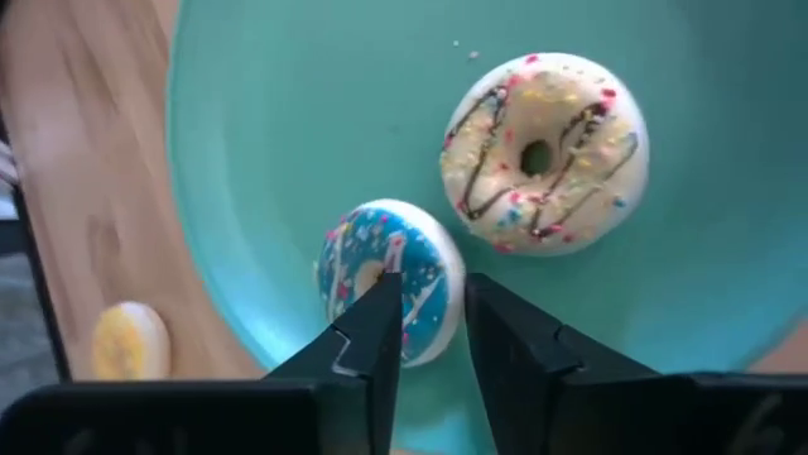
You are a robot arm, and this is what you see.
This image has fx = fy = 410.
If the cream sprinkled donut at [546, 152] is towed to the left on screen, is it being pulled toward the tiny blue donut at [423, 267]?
yes
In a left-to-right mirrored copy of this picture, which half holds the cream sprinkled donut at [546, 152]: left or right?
left
